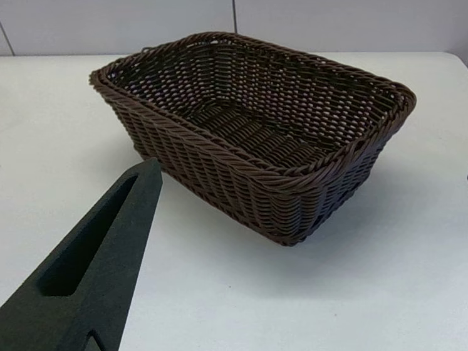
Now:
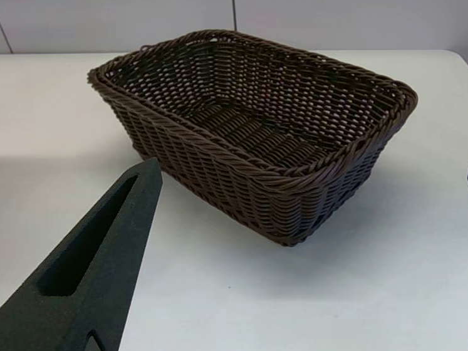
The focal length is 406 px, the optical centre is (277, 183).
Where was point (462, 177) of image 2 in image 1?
[461, 177]
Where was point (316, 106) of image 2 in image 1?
[316, 107]
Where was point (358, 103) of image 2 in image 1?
[357, 104]
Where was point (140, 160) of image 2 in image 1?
[140, 160]
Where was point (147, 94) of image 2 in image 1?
[148, 96]
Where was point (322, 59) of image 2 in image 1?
[322, 61]
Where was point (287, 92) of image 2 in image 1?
[287, 93]
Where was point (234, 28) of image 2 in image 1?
[234, 30]
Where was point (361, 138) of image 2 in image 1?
[360, 138]
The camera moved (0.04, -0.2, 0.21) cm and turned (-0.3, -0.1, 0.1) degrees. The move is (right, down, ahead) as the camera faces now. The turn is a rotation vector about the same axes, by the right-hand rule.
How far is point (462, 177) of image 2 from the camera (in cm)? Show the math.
Same point in image 1: (461, 177)
Lens distortion: small
With the camera's turn undone = (461, 177) rotated by (0.3, 0.1, -0.1) degrees = (462, 175)
Shift in y = 175 - 177 = -2 px, too small to triangulate
Depth by eye ≈ 42.5 cm
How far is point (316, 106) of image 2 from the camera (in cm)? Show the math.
Same point in image 1: (316, 107)
Lens distortion: small
With the camera's turn undone = (316, 107) rotated by (0.3, 0.1, -0.1) degrees = (317, 105)
Shift in x = 317 - 316 = 1 px, too small to triangulate
Depth by eye ≈ 45.4 cm
